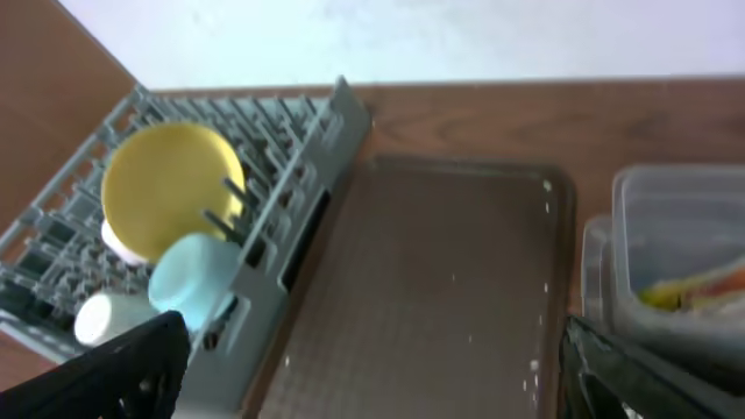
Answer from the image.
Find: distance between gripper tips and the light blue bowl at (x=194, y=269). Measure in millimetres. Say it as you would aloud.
Three hundred eighty-two millimetres
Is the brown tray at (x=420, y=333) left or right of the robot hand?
Right
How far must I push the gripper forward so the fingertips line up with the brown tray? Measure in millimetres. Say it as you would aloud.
Two hundred thirty-eight millimetres
